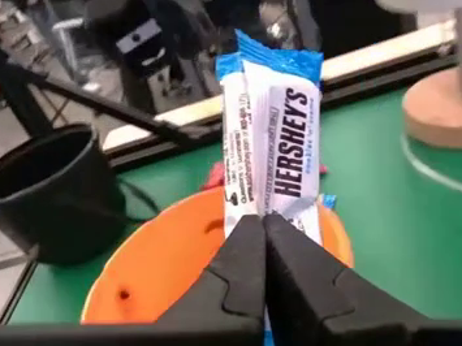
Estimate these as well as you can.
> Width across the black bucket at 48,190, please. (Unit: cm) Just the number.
14.7
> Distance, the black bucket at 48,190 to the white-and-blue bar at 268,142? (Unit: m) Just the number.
0.406
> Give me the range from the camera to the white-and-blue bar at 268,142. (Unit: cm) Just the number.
12.1
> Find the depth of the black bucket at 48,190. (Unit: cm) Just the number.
47.0
